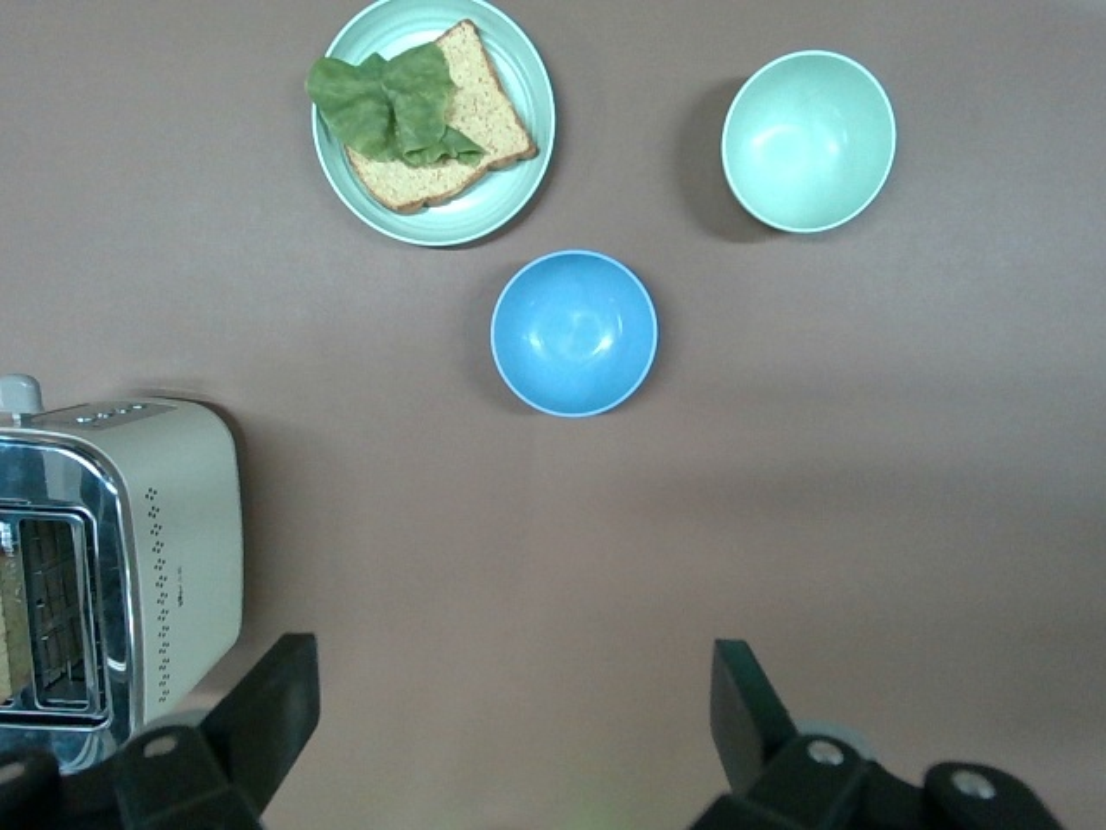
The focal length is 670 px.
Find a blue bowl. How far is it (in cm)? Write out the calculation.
Location: (574, 334)
Edges: (491, 334), (659, 334)
Apparent size = 659 - 491 = 168 px
Physical size ≈ 13.8 cm
Depth = focal length * physical size / apparent size = 670 * 13.8 / 168 = 55.0 cm
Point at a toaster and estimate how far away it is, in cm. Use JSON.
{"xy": [121, 554], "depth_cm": 45.1}
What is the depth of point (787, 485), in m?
0.619
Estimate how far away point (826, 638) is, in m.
0.644
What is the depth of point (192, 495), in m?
0.524
